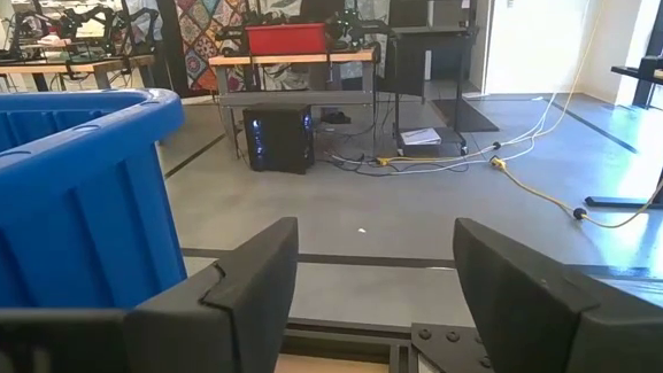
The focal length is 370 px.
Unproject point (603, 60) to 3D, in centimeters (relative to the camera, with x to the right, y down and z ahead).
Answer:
(302.5, -140.3, 397.3)

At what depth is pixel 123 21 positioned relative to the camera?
3259 mm

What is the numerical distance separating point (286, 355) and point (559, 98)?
502.9 centimetres

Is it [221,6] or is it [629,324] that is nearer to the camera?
[629,324]

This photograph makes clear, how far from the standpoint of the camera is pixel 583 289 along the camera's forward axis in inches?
2.54

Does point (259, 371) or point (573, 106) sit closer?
point (259, 371)

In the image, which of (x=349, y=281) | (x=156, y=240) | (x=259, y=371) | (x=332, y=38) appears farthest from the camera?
(x=332, y=38)

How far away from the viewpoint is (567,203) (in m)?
2.133

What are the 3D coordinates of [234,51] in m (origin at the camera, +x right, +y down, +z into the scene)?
(-0.774, -1.089, 2.987)

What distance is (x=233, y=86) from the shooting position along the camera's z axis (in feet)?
9.870

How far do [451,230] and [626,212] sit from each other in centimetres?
100.8

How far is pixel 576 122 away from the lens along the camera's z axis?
3.525 metres

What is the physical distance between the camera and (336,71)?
286.9 cm

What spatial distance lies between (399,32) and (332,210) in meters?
1.423

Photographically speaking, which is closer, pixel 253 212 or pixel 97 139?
pixel 97 139

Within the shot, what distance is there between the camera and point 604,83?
13.131ft

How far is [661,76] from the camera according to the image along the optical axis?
5.073 ft

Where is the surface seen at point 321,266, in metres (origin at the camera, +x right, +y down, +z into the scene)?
(-0.048, 0.377, 1.754)

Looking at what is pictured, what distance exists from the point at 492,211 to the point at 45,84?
3468mm

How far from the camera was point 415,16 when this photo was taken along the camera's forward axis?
268.8cm

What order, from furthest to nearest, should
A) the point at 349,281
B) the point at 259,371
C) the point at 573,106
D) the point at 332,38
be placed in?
the point at 573,106, the point at 332,38, the point at 349,281, the point at 259,371

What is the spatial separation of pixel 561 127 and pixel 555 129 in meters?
0.074

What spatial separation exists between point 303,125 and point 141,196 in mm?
2499
